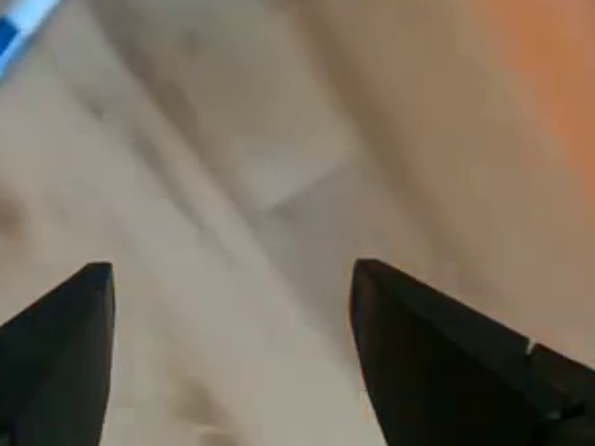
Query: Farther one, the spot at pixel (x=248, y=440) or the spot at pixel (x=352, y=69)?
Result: the spot at pixel (x=248, y=440)
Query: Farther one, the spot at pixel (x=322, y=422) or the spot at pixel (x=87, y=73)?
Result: the spot at pixel (x=322, y=422)
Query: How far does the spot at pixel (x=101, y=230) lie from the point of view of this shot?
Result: around 21.0 cm
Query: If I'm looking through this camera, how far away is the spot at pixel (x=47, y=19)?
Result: around 18.6 cm
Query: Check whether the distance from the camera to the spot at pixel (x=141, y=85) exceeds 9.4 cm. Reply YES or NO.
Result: YES
